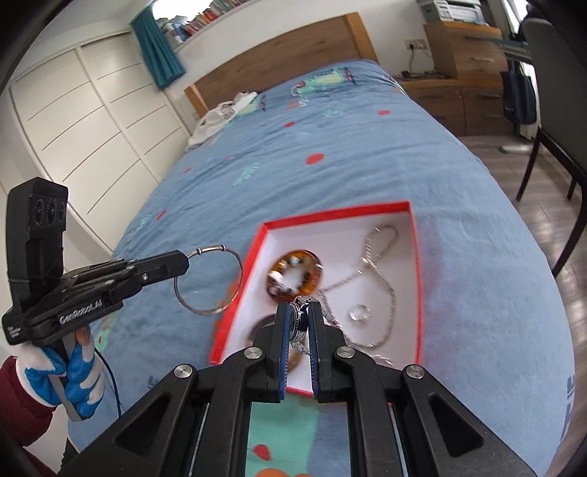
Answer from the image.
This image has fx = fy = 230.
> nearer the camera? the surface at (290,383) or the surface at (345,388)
The surface at (345,388)
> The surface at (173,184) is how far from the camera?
33.8 inches
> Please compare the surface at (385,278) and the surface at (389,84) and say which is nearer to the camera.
The surface at (385,278)
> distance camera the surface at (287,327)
3.8 inches
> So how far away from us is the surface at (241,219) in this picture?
15.5 inches
